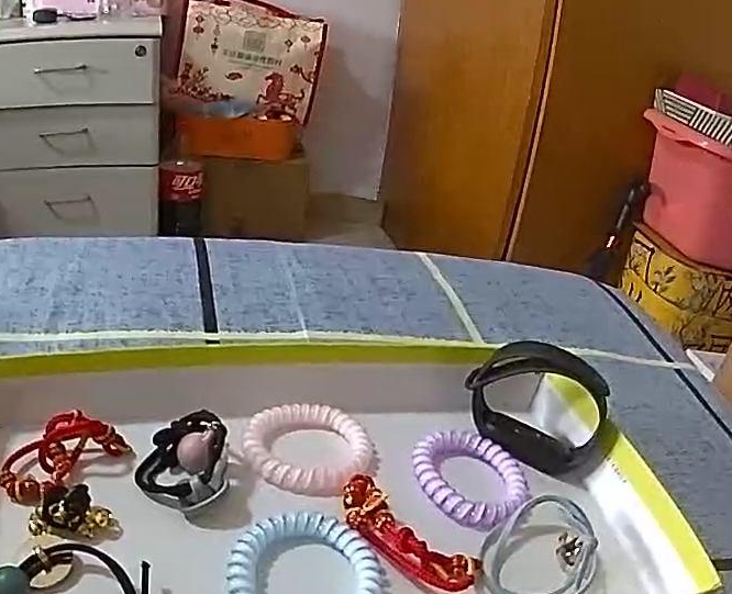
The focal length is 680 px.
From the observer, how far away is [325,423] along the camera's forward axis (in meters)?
0.288

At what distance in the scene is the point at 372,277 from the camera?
43.4 cm

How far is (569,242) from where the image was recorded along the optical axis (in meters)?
1.215

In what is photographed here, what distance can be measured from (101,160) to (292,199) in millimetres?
535

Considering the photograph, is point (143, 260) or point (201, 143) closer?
point (143, 260)

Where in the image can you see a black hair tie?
[188,459]

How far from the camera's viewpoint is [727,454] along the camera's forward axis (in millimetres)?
358

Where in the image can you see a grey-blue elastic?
(545, 569)

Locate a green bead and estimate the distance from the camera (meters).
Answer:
[10,584], 0.170 meters

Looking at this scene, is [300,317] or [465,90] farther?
[465,90]

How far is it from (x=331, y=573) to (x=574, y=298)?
0.332 m

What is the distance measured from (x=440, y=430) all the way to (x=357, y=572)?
92 millimetres

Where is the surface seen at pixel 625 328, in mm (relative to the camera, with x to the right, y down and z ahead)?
(189, 12, 465)

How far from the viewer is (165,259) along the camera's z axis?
411 millimetres

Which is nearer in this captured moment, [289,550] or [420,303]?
[289,550]

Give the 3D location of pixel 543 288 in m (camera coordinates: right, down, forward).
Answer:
(0.130, -0.012, 0.487)

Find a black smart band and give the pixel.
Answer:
[540, 410]

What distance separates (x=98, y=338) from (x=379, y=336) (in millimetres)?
151

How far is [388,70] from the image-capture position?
1832 millimetres

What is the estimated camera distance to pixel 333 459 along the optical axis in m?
0.272

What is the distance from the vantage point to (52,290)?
356mm
